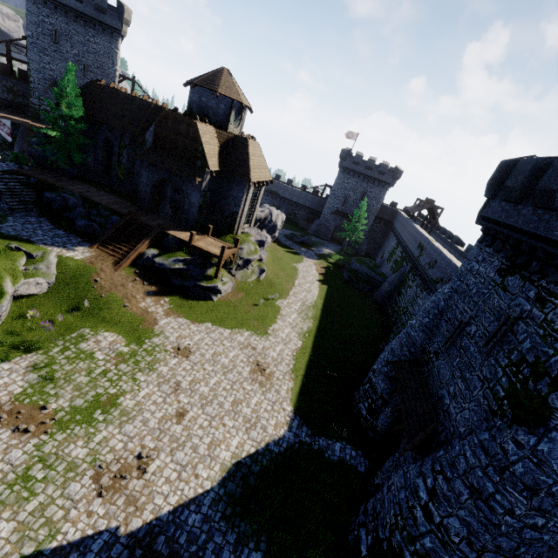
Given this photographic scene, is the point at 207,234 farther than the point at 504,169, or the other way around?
the point at 207,234

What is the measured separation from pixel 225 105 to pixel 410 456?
29.3 m

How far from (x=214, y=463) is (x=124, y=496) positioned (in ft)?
12.3

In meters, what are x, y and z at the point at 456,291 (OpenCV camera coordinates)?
(9.56, 0.68, 15.03)

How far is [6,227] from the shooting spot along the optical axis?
67.6 ft

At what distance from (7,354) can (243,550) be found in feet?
48.3

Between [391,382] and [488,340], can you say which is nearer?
[488,340]

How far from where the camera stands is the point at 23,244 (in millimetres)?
18641

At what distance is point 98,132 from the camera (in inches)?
1130

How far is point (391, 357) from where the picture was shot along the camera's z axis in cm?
1780

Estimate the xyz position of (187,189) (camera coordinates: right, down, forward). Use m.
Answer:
(-8.28, -8.04, 25.11)

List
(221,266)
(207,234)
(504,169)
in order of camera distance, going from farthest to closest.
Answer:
(207,234) > (221,266) > (504,169)

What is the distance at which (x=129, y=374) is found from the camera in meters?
15.6

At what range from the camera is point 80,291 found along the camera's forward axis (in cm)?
1892

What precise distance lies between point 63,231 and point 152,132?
11.1 meters

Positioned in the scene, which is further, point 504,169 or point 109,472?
point 504,169

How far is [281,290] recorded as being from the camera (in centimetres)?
3062

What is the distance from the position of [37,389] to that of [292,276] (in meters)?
25.8

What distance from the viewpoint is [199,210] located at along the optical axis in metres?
25.8

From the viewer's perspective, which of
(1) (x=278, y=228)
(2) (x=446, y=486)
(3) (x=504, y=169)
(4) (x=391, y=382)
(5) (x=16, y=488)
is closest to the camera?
(2) (x=446, y=486)

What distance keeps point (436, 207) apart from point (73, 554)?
49.2 meters

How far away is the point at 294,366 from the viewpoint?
814 inches

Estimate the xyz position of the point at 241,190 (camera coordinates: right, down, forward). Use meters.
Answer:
(-3.66, -8.54, 26.92)
